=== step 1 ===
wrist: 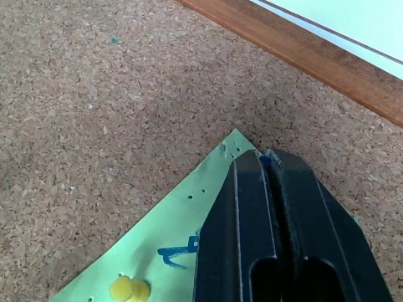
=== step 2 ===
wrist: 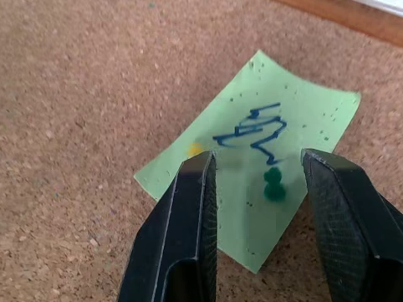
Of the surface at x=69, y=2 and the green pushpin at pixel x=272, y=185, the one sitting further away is the surface at x=69, y=2.
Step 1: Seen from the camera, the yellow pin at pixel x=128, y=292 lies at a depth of four inches.
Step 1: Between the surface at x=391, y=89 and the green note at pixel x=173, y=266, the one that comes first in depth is the green note at pixel x=173, y=266.
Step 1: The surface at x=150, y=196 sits four inches from the camera.
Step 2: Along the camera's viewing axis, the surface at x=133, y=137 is five inches out.
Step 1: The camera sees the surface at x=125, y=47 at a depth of six inches.
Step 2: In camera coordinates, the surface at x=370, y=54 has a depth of six inches.
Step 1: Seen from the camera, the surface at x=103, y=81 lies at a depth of five inches.
